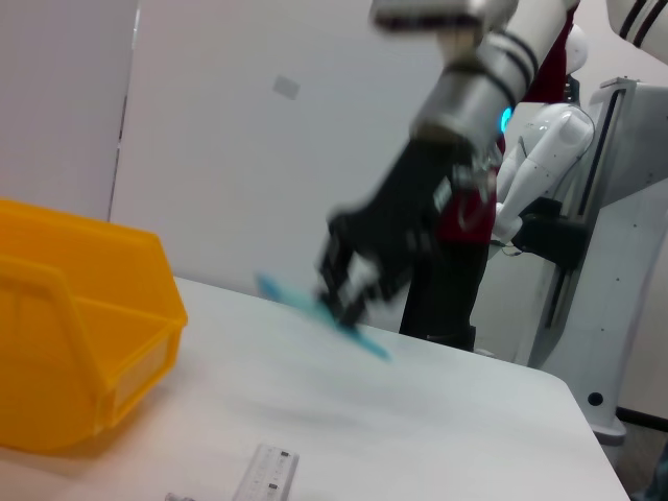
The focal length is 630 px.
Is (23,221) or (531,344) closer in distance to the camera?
(23,221)

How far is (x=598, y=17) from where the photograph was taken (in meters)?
2.472

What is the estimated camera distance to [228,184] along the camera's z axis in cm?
81.1

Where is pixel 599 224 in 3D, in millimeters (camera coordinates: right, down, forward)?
(802, -84, 1888)

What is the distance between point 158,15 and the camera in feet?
2.574

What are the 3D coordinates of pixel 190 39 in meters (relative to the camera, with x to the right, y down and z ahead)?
(-0.167, -0.263, 0.785)

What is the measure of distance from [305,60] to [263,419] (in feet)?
1.518

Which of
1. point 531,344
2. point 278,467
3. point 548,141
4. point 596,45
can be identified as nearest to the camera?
point 278,467

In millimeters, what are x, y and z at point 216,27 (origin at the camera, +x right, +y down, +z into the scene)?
(-134, -275, 780)

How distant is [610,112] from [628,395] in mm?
1511

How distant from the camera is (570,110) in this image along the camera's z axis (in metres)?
1.777

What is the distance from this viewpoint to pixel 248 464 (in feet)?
1.378

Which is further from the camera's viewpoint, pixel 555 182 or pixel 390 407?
pixel 555 182

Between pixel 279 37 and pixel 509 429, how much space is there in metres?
0.516

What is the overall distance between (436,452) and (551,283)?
160.2 centimetres

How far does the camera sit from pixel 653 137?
1.835 meters

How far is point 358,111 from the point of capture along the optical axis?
779 millimetres

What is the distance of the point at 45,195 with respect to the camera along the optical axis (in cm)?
70.8

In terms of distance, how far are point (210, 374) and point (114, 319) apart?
0.109 metres

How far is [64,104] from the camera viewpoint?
27.55 inches

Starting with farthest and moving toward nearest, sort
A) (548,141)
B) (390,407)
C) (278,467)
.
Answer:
(548,141), (390,407), (278,467)

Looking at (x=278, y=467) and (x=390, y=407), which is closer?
(x=278, y=467)

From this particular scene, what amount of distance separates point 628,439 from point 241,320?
2409 millimetres
